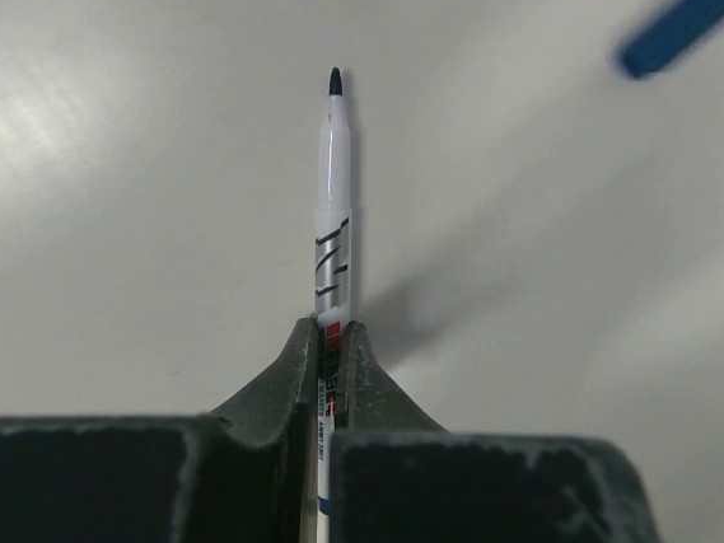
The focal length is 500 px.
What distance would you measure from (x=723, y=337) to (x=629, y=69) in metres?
0.091

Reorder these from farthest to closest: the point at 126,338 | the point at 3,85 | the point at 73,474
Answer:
the point at 126,338 > the point at 3,85 > the point at 73,474

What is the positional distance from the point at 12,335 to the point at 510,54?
0.532 feet

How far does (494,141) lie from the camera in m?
0.136

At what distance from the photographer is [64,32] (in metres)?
0.122

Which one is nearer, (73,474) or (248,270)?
(73,474)

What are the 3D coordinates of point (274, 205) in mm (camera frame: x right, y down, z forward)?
(-24, -18, 138)

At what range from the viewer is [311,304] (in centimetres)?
14.7

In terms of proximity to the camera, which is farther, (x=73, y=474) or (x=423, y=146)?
(x=423, y=146)

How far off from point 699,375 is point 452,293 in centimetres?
8.9

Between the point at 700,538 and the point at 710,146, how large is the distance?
0.143 m

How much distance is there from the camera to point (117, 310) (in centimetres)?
14.4

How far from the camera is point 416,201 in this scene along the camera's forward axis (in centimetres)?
14.0

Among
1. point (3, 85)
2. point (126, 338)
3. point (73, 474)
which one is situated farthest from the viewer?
point (126, 338)

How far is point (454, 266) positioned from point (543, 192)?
0.032 m

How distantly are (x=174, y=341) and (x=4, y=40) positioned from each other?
89 mm

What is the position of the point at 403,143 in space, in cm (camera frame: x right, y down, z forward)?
(1.1, -3.5, 13.5)

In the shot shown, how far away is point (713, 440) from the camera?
170 mm

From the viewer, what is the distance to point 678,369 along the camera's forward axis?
161 mm

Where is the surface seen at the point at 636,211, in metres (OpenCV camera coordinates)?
(0.080, -0.017, 0.144)

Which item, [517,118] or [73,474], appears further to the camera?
[517,118]

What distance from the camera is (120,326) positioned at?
0.479ft

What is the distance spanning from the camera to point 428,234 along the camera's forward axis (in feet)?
0.469
